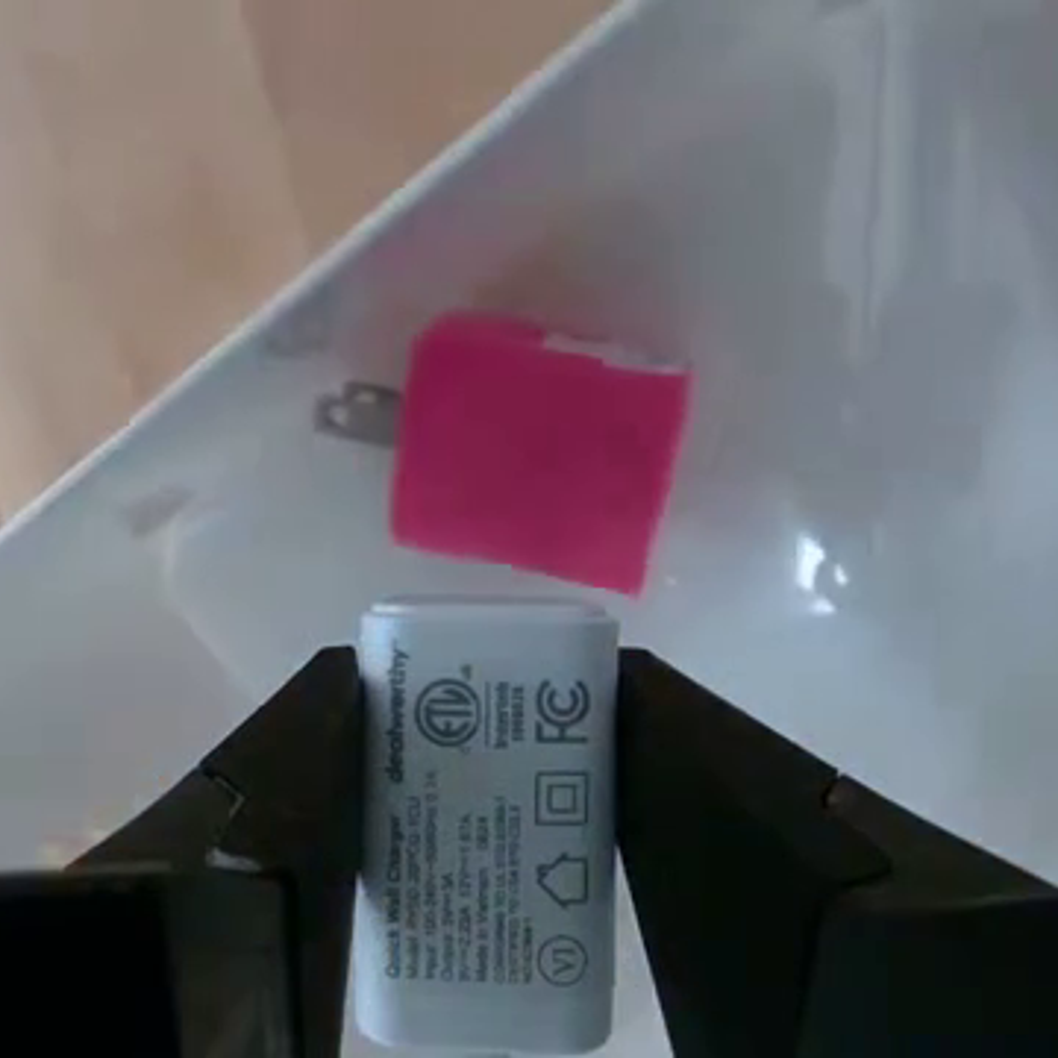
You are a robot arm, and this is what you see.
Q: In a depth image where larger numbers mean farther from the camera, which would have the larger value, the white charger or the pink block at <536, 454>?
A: the pink block
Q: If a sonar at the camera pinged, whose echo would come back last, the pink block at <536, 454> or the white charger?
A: the pink block
